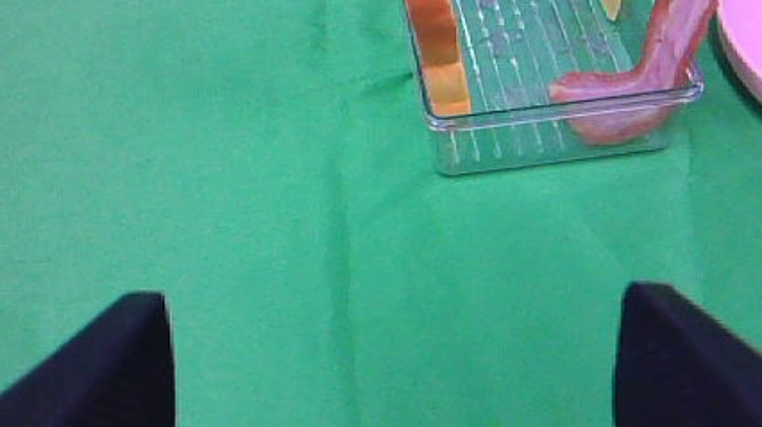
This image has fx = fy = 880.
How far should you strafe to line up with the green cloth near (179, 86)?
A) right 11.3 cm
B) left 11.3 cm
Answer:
B
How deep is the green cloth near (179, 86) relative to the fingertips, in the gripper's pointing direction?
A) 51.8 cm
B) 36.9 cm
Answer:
B
